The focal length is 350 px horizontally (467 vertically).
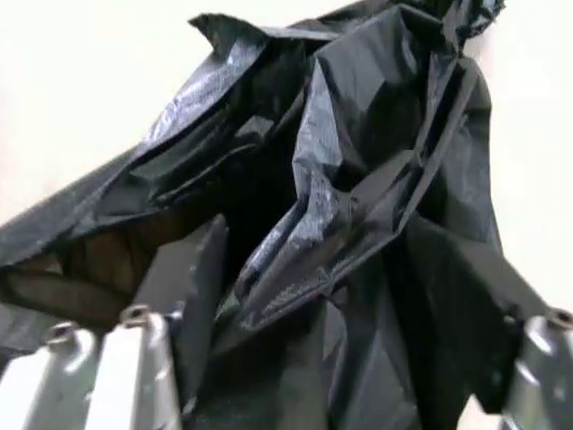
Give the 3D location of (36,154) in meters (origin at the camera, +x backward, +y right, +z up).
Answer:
(-0.444, -0.322, 0.058)

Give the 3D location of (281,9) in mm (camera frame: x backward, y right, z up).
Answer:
(-351, -5, 152)

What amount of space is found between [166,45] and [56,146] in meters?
0.180

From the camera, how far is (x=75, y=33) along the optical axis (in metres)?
0.412

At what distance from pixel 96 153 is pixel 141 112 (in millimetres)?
75

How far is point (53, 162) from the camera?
0.438 meters

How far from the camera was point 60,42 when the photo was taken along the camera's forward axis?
41.8 centimetres

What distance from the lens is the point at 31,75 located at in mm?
433

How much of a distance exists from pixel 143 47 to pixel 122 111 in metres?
0.060

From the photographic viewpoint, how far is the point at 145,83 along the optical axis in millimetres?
395

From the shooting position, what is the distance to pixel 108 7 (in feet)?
1.308

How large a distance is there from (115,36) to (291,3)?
206 millimetres

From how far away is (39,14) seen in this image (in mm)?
422

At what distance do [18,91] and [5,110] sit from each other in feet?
0.099

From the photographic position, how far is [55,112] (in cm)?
43.0

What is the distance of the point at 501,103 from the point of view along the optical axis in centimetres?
28.9

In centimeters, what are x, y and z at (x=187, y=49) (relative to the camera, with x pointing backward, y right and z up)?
(-37.9, -10.6, 13.3)

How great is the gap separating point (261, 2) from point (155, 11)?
121mm
